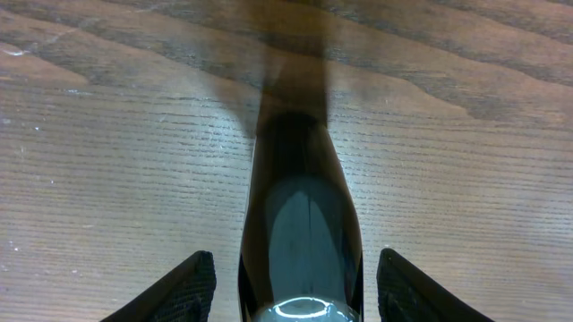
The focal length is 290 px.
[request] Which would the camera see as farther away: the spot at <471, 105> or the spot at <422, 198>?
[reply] The spot at <422, 198>
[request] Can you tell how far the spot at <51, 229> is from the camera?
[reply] 6 inches
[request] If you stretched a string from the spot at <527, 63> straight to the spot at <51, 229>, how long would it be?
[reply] 10 inches
